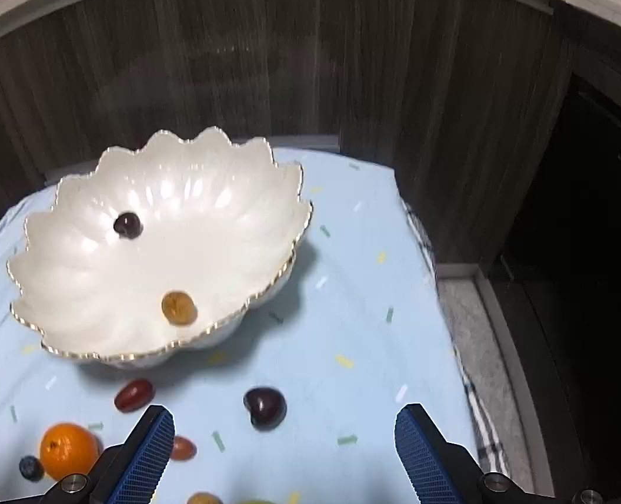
What's the distance from my viewpoint to pixel (341,233)? Answer in a sentence.
Pixel (341,233) is at a depth of 36.7 centimetres.

What is the distance between the camera and pixel (77,113)? Answer in a sentence.
From the lens, pixel (77,113) is about 51.1 centimetres away.

Give me the depth of pixel (311,484). Answer in a sentence.
The camera sees pixel (311,484) at a depth of 20.2 centimetres.

Can you tell me whether pixel (260,382) or pixel (330,2) is closer to the camera? Answer in a sentence.
Depth-wise, of pixel (260,382) and pixel (330,2), the nearer is pixel (260,382).

Distance of pixel (102,314) from the lens? Answer in a sentence.
The distance from the camera to pixel (102,314) is 28.8 centimetres.

Would you say pixel (58,294) sits under 40 centimetres away from the camera?
Yes.

Please determine how far apart pixel (311,484) and pixel (77,113) are. Answer in a sentence.
A straight line from pixel (311,484) to pixel (77,113) would be 65.3 centimetres long.

